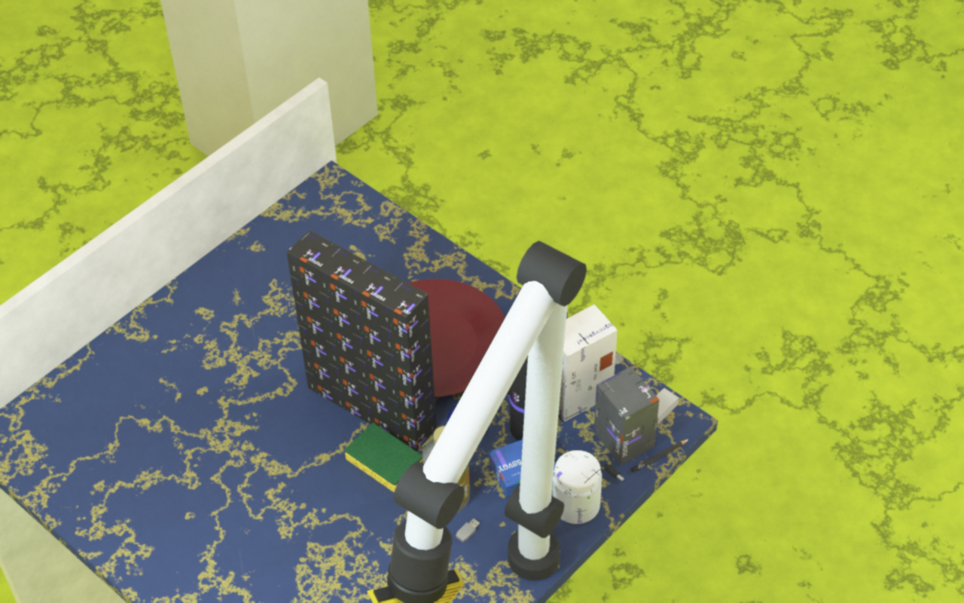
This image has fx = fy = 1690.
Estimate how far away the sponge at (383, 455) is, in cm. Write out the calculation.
Physical size ≈ 7.1 cm
Edges: (370, 475), (396, 437)
Apparent size = √((396 − 370)² + (475 − 437)²) = 46 px
Distance from the camera = focal length × physical size ÷ apparent size = 1690 × 7.1 ÷ 46 = 260.8 cm
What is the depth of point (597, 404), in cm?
253.0
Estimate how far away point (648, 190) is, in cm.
404.4
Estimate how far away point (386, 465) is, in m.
2.53
